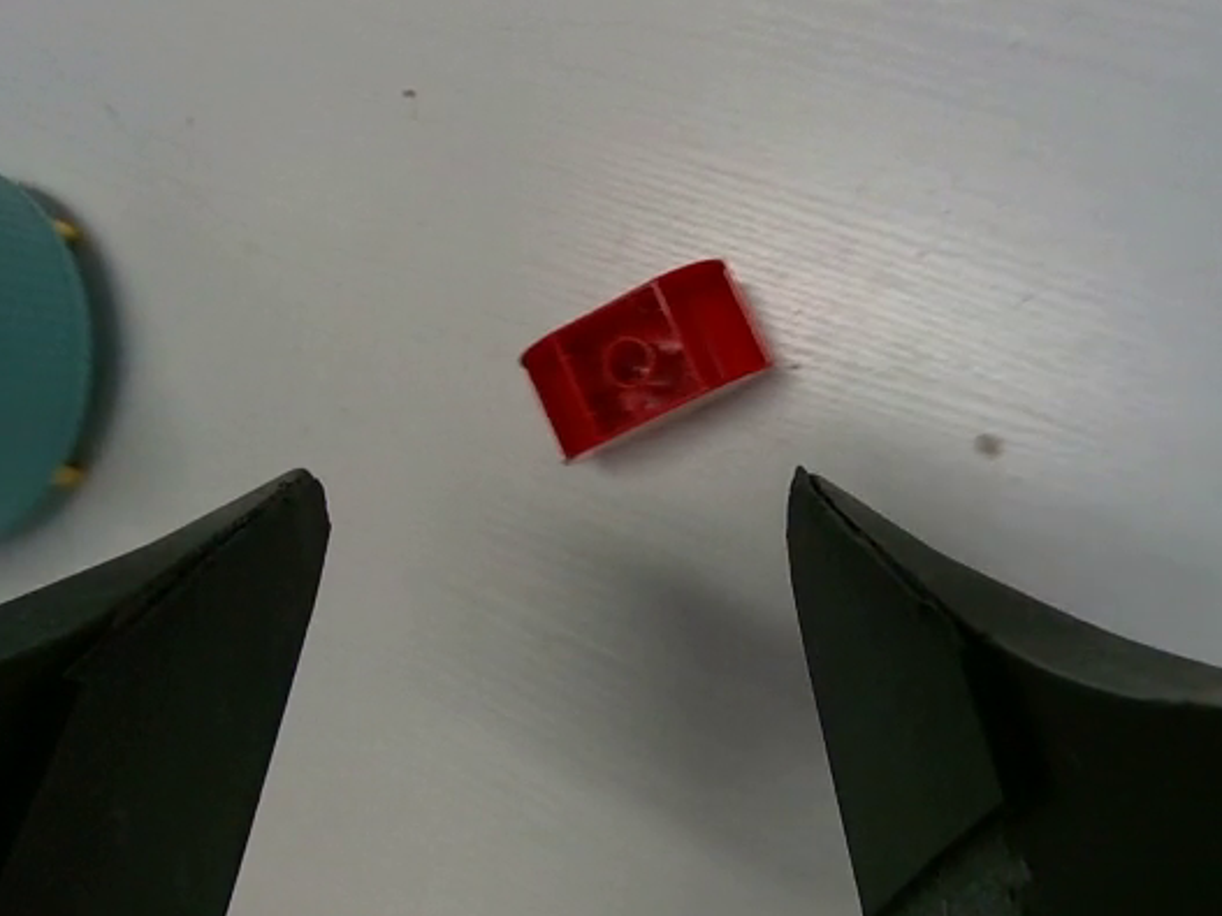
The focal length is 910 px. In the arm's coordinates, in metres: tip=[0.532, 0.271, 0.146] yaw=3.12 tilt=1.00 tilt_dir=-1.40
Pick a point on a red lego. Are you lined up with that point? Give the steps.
Red lego: pixel (673, 339)
Where the gripper would land if it went straight down: (693, 484)
Offset right in the image: about 0.002 m
Offset up in the image: about 0.037 m
Image right, in the arm's axes = (cos(yaw), sin(yaw)) = (cos(3.12), sin(3.12)) = (-1.000, 0.022)
Image up, in the arm's axes = (-sin(yaw), cos(yaw)) = (-0.022, -1.000)
Move = offset right * image right + offset up * image up = 0.002 * (-1.000, 0.022) + 0.037 * (-0.022, -1.000) = (-0.003, -0.037) m
Goal = tip + move = (0.532, 0.271) + (-0.003, -0.037) = (0.529, 0.234) m
Distance to move = sqrt((-0.003)^2 + (-0.037)^2) = 0.037 m
Lined up (within 0.02 m)? 0.037 >= 0.02, so no
